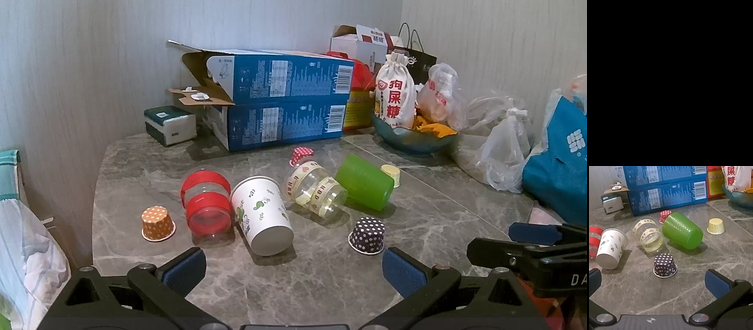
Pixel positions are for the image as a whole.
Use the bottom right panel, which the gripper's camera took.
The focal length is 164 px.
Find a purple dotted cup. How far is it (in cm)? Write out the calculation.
Location: (665, 265)
Opposite edges: (664, 253), (665, 278)
Apparent span = √((665 - 664)² + (278 - 253)²) = 25 px
True span ≈ 5.0 cm
Distance from the camera = focal length × true span / apparent span = 164 × 5.0 / 25 = 32.8 cm
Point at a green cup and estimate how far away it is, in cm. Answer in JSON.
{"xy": [683, 231], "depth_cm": 36.0}
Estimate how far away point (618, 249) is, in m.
0.36
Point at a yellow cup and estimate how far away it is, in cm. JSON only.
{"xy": [716, 226], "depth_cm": 40.9}
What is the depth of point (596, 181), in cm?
78.7
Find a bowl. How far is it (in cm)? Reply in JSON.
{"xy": [751, 198], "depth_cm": 43.9}
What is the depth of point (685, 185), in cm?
59.7
